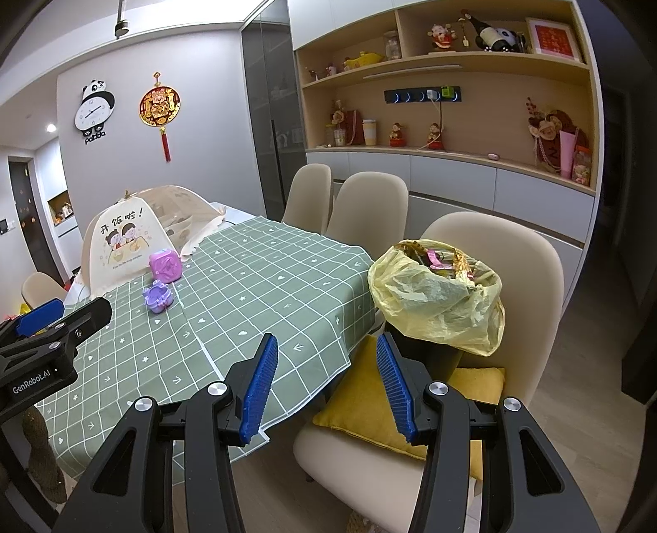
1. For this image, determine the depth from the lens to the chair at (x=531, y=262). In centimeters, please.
42.2 centimeters.
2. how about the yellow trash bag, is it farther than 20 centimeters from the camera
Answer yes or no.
Yes.
